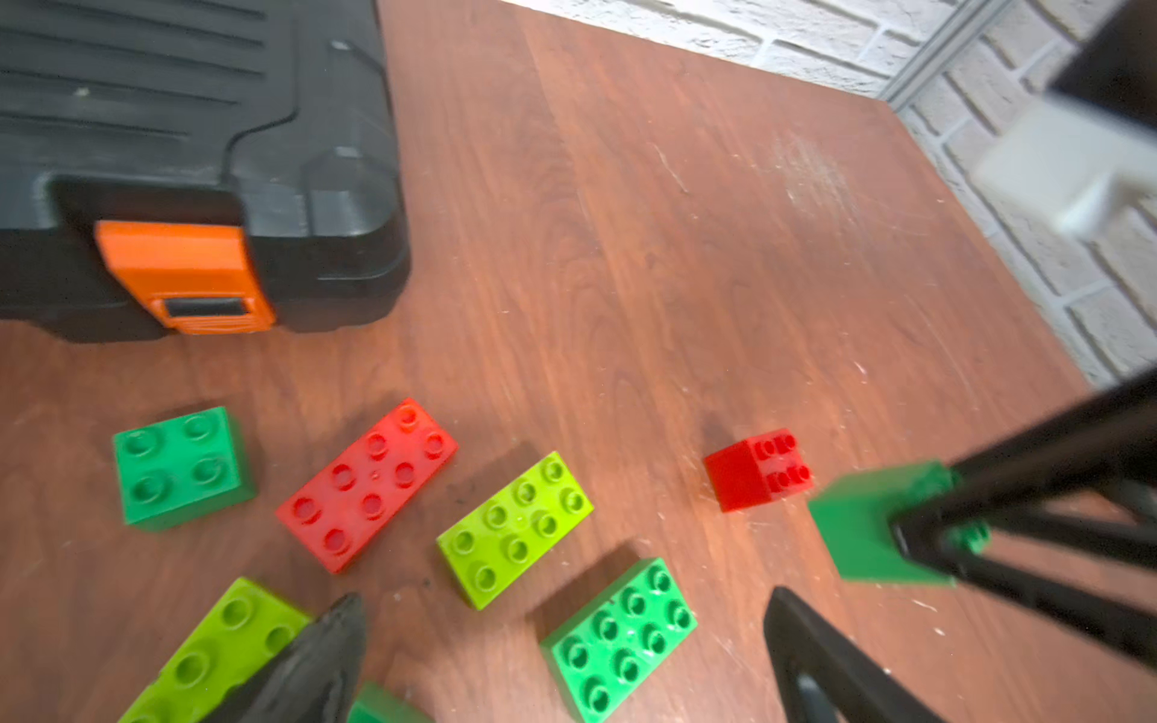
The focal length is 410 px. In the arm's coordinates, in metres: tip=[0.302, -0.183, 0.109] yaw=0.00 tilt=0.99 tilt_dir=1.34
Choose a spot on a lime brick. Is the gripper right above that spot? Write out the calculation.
Lime brick: pixel (520, 523)
Where the gripper would land: (496, 602)
Offset right in the picture ≈ 0.004 m
Offset up in the picture ≈ 0.028 m
Picture right, in the arm's axes = (cos(yaw), sin(yaw)) = (cos(0.00), sin(0.00)) = (1.000, 0.000)
Picture up, in the arm's axes = (-sin(yaw), cos(yaw)) = (0.000, 1.000)
Move = offset right × picture right + offset up × picture up = 0.004 × (1.000, 0.000) + 0.028 × (0.000, 1.000) = (0.004, 0.028) m
Goal = tip + move = (0.302, -0.183) + (0.004, 0.028) = (0.306, -0.155) m
Length of the move = √(0.004² + 0.028²) = 0.028 m
Lined up (within 0.02 m)? 0.028 ≥ 0.02, so no
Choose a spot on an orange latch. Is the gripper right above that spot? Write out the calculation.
Orange latch: pixel (182, 267)
Where the gripper would land: (496, 602)
Offset right in the picture ≈ -0.124 m
Offset up in the picture ≈ 0.093 m
Picture right, in the arm's axes = (cos(yaw), sin(yaw)) = (cos(0.00), sin(0.00)) = (1.000, 0.000)
Picture up, in the arm's axes = (-sin(yaw), cos(yaw)) = (0.000, 1.000)
Move = offset right × picture right + offset up × picture up = -0.124 × (1.000, 0.000) + 0.093 × (0.000, 1.000) = (-0.124, 0.093) m
Goal = tip + move = (0.302, -0.183) + (-0.124, 0.093) = (0.178, -0.090) m
Length of the move = √((-0.124)² + 0.093²) = 0.155 m
Lined up (within 0.02 m)? 0.155 ≥ 0.02, so no
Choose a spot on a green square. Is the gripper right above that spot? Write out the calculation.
Green square: pixel (182, 468)
Where the gripper would land: (496, 602)
Offset right in the picture ≈ -0.121 m
Offset up in the picture ≈ 0.040 m
Picture right, in the arm's axes = (cos(yaw), sin(yaw)) = (cos(0.00), sin(0.00)) = (1.000, 0.000)
Picture up, in the arm's axes = (-sin(yaw), cos(yaw)) = (0.000, 1.000)
Move = offset right × picture right + offset up × picture up = -0.121 × (1.000, 0.000) + 0.040 × (0.000, 1.000) = (-0.121, 0.040) m
Goal = tip + move = (0.302, -0.183) + (-0.121, 0.040) = (0.181, -0.143) m
Length of the move = √((-0.121)² + 0.040²) = 0.127 m
Lined up (within 0.02 m)? 0.127 ≥ 0.02, so no
